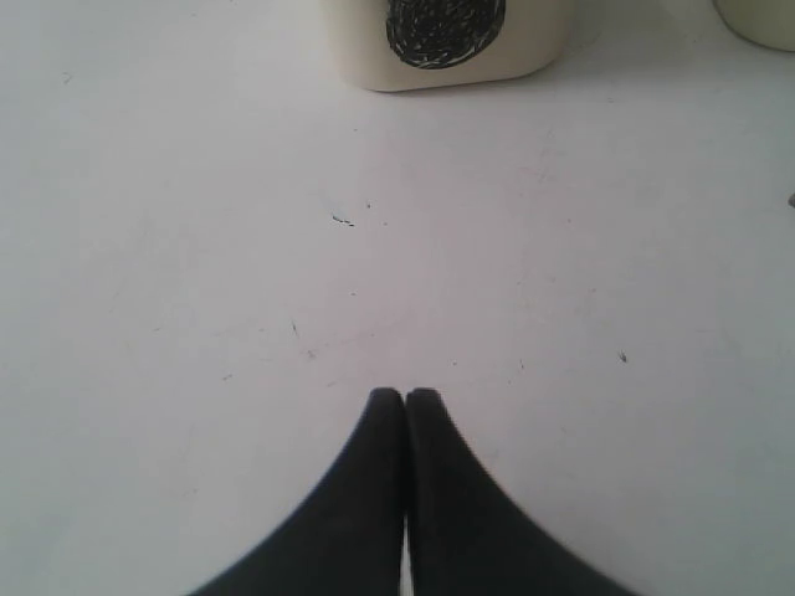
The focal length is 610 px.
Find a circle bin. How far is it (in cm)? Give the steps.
Position in the image: (447, 42)
Endpoints: (332, 45), (563, 45)
Apparent size = 563 − 332 = 231 px
Physical size ≈ 13.5 cm
Distance = focal length × physical size / apparent size = 610 × 13.5 / 231 = 35.6 cm
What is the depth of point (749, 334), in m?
0.246
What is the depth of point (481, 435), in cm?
22.3
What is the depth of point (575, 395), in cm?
23.2
